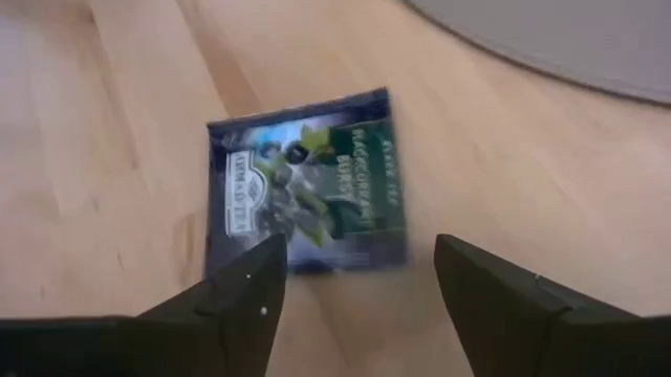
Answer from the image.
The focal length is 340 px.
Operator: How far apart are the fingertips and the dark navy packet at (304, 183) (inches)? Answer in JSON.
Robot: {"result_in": 1.4}
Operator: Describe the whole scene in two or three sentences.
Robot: A dark packet of blackcurrant tea lies on a pale wood-grain surface. Two black gripper fingers reach in from the bottom edge, on either side of the view. Part of a grey object with a curved edge shows at the top right.
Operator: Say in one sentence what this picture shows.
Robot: A dark Ahmad Tea packet with berries and leaves printed on it lies on a light wooden surface, just beyond two black gripper fingers.
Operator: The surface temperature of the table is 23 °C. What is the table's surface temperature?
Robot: 23 °C
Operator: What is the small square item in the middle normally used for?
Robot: It is used for making a cup of tea.
